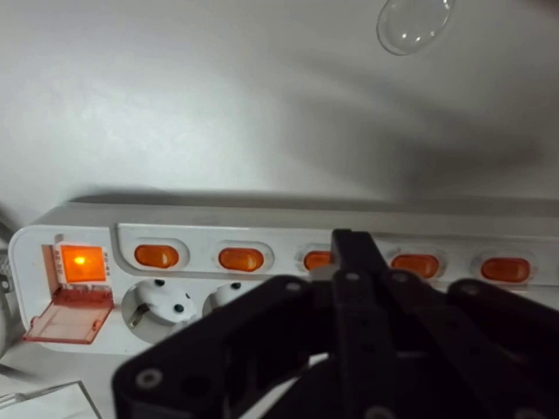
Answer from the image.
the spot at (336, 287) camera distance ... 5 inches
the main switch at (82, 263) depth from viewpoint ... 9 inches
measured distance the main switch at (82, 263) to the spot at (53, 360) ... 4 inches
